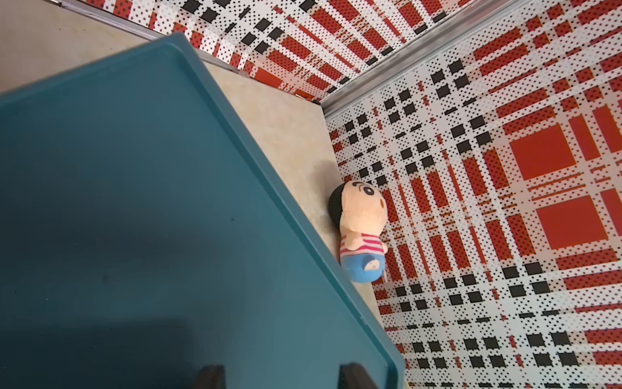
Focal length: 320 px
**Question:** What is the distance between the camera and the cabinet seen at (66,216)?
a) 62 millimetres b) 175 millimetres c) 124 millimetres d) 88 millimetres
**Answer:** d)

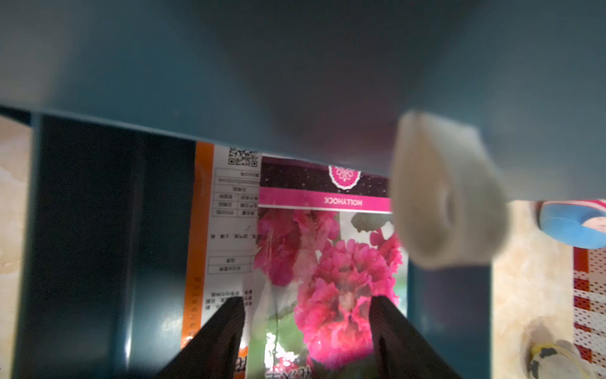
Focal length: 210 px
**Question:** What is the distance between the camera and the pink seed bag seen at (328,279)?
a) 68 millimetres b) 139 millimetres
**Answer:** b)

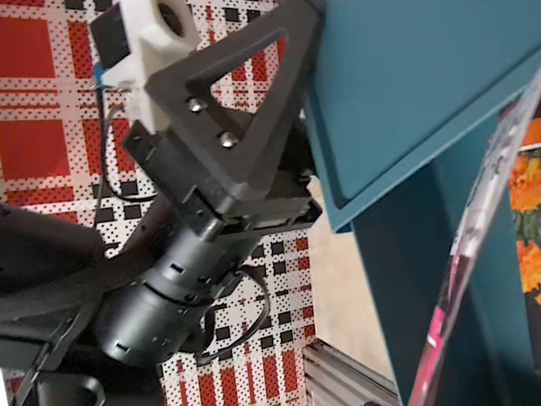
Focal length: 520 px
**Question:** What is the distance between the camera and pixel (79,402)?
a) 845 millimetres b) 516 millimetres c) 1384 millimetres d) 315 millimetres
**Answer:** d)

